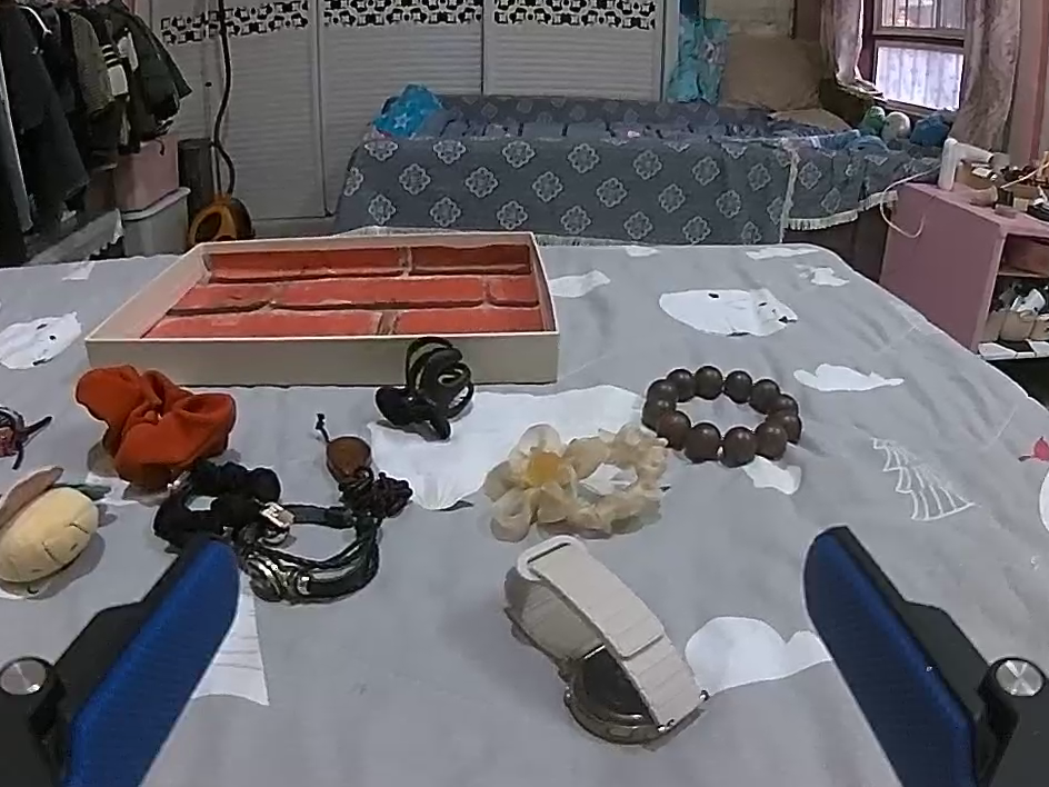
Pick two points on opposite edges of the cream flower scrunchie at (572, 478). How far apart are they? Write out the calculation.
Actual span ≈ 8.8 cm
Edges: (483, 486), (664, 475)
Span in pixels = √((664 - 483)² + (486 - 475)²) = 181 px
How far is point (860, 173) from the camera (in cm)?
187.6
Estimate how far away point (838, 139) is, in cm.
256.6
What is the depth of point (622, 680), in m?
0.206
